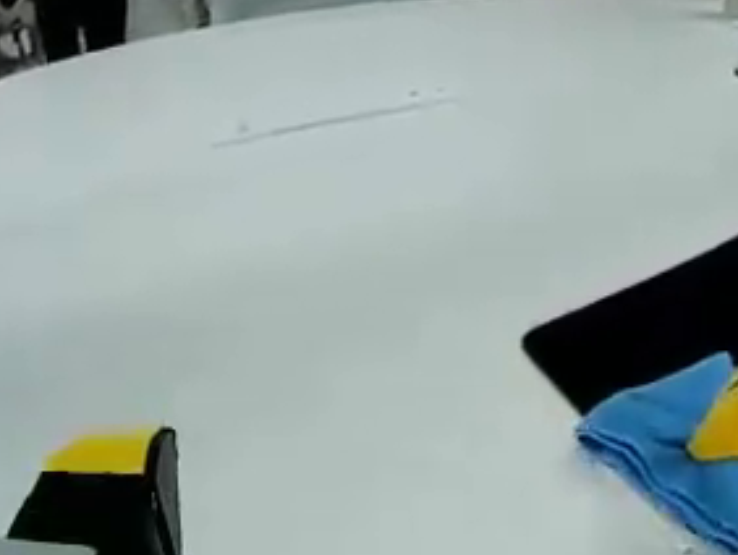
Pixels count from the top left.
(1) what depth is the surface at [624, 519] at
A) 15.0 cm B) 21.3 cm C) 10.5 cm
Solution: B
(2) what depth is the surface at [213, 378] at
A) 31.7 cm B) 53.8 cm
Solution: A
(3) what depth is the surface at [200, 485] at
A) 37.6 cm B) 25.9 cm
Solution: B
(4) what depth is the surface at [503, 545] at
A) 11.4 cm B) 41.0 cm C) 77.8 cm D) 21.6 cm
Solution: D
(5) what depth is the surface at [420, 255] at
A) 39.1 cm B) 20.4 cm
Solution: A
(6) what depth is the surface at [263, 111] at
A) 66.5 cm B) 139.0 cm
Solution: A
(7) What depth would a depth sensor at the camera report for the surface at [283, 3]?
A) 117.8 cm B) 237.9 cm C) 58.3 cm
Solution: A
